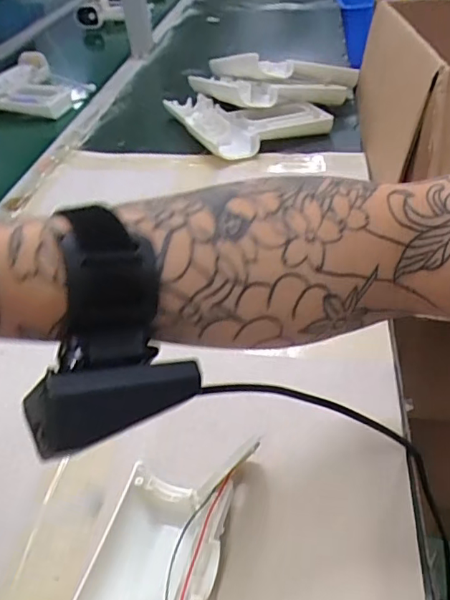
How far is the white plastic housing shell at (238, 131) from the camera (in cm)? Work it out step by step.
Opposite edges: (164, 107), (333, 121)
Real size ≈ 24.9 cm
Size in pixels = √((333 - 164)² + (121 - 107)²) = 170 px
Focal length ≈ 530 px
Depth = focal length · real size / size in pixels = 530 · 24.9 / 170 = 77.6 cm
